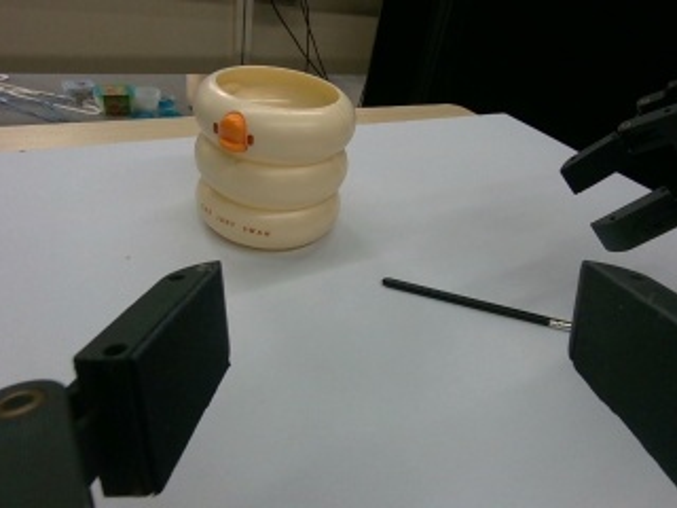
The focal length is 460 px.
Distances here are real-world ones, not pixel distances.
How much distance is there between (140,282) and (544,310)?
266 mm

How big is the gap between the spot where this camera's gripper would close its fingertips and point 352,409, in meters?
0.135

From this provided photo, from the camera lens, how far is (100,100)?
6.872ft

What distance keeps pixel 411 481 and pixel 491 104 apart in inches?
45.70

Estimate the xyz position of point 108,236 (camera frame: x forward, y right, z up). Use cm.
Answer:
(30.7, -14.9, 1.2)

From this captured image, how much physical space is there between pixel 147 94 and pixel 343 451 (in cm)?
229.8

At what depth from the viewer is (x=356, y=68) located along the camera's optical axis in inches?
65.74

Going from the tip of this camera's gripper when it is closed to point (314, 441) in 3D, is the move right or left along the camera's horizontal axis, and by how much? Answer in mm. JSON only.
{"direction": "left", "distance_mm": 27}

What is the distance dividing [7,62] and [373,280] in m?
1.580

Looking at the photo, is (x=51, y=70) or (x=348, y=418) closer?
(x=348, y=418)

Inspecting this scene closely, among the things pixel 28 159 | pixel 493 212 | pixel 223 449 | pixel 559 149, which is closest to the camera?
pixel 223 449

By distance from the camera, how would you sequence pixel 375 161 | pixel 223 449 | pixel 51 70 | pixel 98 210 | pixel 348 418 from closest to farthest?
pixel 223 449 → pixel 348 418 → pixel 98 210 → pixel 375 161 → pixel 51 70

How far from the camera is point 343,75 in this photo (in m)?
1.683

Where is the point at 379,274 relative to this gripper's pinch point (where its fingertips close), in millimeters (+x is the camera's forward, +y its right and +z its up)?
(206, 13, -6)

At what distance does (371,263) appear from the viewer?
0.328 m

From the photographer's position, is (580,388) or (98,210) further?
(98,210)

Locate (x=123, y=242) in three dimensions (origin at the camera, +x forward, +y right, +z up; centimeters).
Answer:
(30.4, -13.8, 0.8)

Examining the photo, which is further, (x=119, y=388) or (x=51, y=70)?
(x=51, y=70)

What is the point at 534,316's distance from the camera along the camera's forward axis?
30.4 centimetres

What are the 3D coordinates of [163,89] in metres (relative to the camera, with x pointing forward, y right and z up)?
(2.215, -0.822, 0.777)

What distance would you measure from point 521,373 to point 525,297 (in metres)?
0.077

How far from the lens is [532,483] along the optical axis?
20.9cm

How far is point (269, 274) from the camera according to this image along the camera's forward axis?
0.986ft

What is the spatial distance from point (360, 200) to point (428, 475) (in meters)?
0.243

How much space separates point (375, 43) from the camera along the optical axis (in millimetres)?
1378

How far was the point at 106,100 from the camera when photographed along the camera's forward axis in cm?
207.7

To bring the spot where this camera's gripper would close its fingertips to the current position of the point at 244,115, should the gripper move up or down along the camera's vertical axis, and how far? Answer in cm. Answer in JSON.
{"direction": "up", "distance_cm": 8.5}
